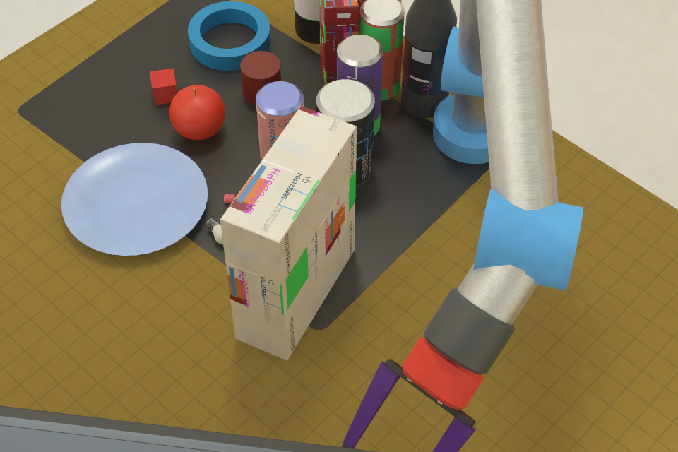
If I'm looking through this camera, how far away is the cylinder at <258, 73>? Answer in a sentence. The z-distance from the camera to the cylinder at <258, 73> is 144 centimeters.
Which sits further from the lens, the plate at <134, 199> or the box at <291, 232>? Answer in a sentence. Of the box at <291, 232> and the plate at <134, 199>, the more distant from the viewpoint is the plate.
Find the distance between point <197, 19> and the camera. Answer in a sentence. The distance from the camera to point <197, 19> is 154 centimeters.
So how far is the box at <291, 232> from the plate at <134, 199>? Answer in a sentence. distance from the box at <291, 232> to the plate at <134, 199> is roughly 34 centimeters
